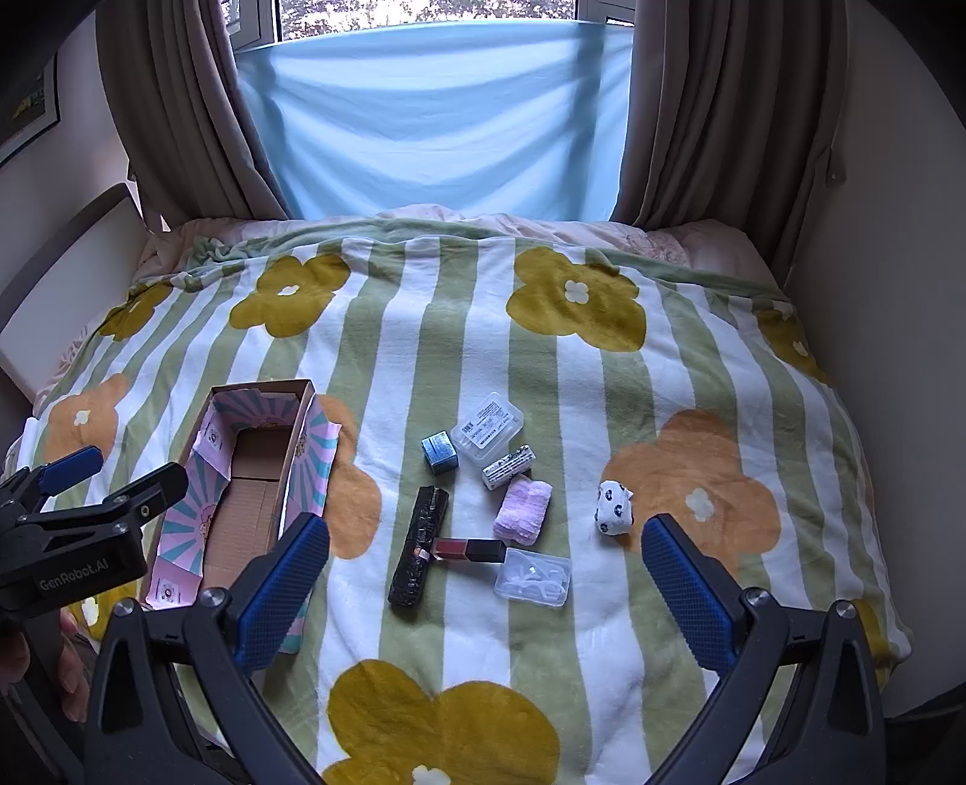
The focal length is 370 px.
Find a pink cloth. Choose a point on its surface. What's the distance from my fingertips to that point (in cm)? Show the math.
Where the fingertips would meet: at (485, 510), depth ≈ 12.9 cm
Pink cloth: at (524, 511), depth ≈ 41.2 cm
Forward = object depth − fingertip depth = 41.2 − 12.9 = 28.3 cm
Right of the fingertips ≈ 4.7 cm
Down from the fingertips ≈ 8.1 cm
Total distance = √(forward² + right² + down²) = √(28.3² + 4.7² + 8.1²) = 29.8 cm
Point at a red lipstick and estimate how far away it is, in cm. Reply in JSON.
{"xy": [468, 550], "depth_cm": 38.2}
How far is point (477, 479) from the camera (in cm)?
46.6
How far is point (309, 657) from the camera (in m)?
0.305
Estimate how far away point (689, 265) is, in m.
0.712
